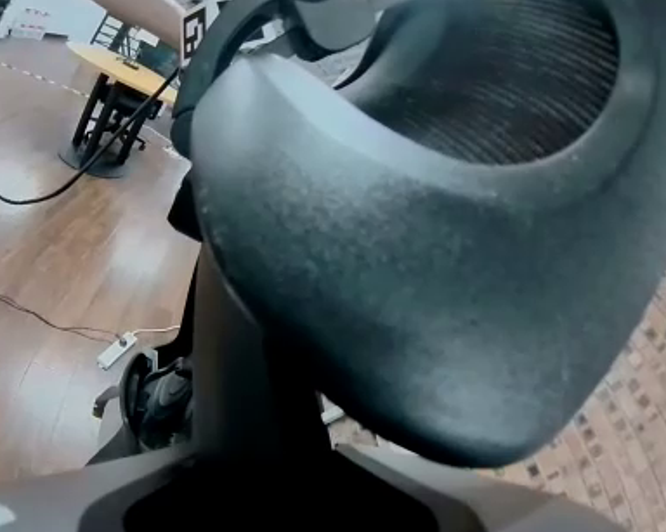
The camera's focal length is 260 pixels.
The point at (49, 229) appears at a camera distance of 88 centimeters.
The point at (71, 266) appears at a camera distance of 89 centimeters.
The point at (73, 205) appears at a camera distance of 110 centimeters.
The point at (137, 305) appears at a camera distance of 106 centimeters.
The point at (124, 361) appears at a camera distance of 83 centimeters.
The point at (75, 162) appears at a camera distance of 129 centimeters.
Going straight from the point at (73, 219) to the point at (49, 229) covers 18 centimeters.
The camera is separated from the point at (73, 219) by 104 centimeters.
